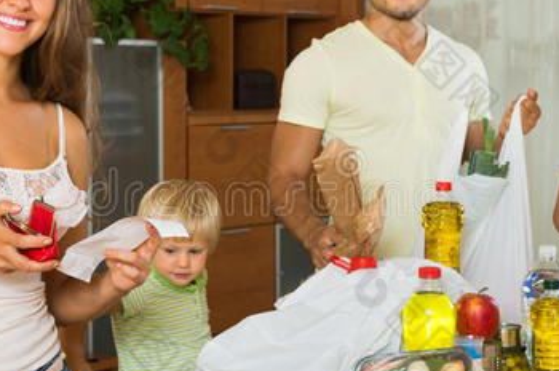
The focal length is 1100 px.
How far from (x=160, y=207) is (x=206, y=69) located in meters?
2.80

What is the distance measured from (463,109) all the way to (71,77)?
1.04 meters

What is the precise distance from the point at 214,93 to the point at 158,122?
0.50 m

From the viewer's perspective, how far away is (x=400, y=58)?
2624 mm

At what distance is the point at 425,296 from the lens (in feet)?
6.29

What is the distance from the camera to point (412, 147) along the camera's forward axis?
256 cm

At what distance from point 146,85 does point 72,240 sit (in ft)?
8.54

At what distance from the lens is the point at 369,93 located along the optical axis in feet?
8.49

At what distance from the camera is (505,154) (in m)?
2.31

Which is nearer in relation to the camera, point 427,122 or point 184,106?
point 427,122

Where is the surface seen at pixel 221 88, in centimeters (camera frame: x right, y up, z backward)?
(-26, 43, -485)

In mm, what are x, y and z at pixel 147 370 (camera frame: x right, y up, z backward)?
(-260, -365, -2178)

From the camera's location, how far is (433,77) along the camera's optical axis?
8.67ft

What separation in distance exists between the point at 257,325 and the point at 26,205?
495 mm

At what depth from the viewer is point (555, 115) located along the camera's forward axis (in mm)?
4756

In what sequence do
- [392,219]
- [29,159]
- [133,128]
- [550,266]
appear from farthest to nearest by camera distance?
[133,128], [392,219], [550,266], [29,159]

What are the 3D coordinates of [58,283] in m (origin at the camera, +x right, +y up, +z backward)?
(-0.37, -0.17, -1.86)

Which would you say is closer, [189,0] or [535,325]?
[535,325]

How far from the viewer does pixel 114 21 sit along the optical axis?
13.8 feet

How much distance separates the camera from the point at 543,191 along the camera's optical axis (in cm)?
480

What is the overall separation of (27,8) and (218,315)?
3165mm

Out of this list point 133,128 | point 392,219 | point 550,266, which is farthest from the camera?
point 133,128

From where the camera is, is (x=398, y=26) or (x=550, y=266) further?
(x=398, y=26)
